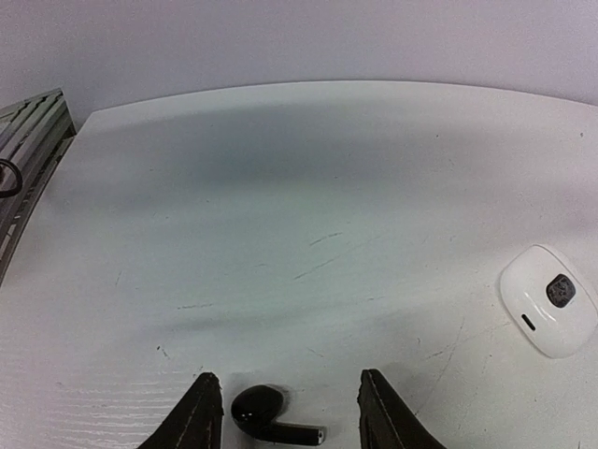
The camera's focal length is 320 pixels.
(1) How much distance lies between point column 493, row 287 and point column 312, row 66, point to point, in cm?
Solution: 23.8cm.
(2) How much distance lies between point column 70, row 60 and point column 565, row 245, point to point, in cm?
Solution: 41.4cm.
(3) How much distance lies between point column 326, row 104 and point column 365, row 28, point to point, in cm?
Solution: 8.9cm.
